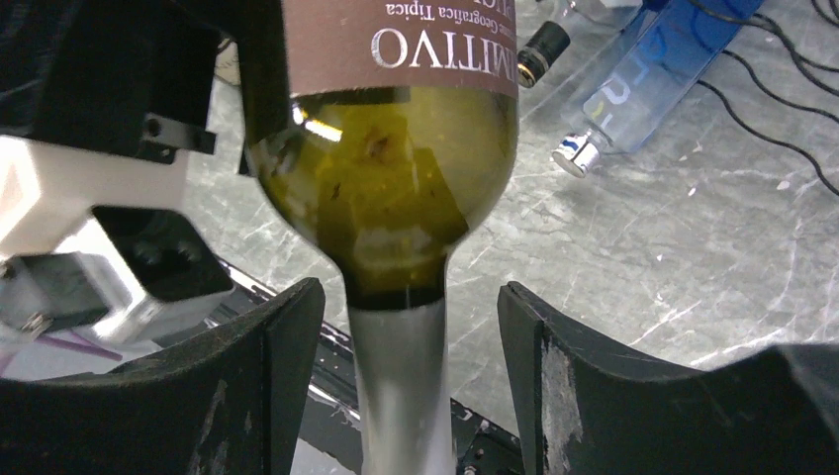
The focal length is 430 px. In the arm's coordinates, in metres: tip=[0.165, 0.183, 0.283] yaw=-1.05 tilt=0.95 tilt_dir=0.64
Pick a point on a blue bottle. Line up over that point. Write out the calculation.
Blue bottle: at (627, 94)
Where the gripper would land: (410, 289)
Gap right in the image ≈ 0.128 m
Gap up in the image ≈ 0.141 m
Image right, in the arm's axes = (cos(yaw), sin(yaw)) = (cos(-1.05), sin(-1.05)) = (0.498, -0.867)
Image up, in the arm's axes = (-sin(yaw), cos(yaw)) = (0.867, 0.498)
Move = gap right × image right + gap up × image up = 0.128 × (0.498, -0.867) + 0.141 × (0.867, 0.498) = (0.186, -0.041) m
New position = tip + move = (0.165, 0.183) + (0.186, -0.041) = (0.351, 0.142) m
Length of the move = √(0.186² + (-0.041)²) = 0.190 m
Lined up already (within 0.02 m)? 0.190 ≥ 0.02, so no
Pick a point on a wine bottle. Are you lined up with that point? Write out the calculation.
Wine bottle: at (383, 167)
Where the gripper would land: (410, 289)
Gap right in the image ≈ 0.005 m, after correcting for the viewing angle (in raw pixels, the point is left of the landing spot)
Gap up in the image ≈ 0.031 m
Image right, in the arm's axes = (cos(yaw), sin(yaw)) = (cos(-1.05), sin(-1.05)) = (0.498, -0.867)
Image up, in the arm's axes = (-sin(yaw), cos(yaw)) = (0.867, 0.498)
Move = gap right × image right + gap up × image up = 0.005 × (0.498, -0.867) + 0.031 × (0.867, 0.498) = (0.029, 0.011) m
New position = tip + move = (0.165, 0.183) + (0.029, 0.011) = (0.194, 0.194) m
Length of the move = √(0.029² + 0.011²) = 0.031 m
Lined up (within 0.02 m)? 0.031 ≥ 0.02, so no
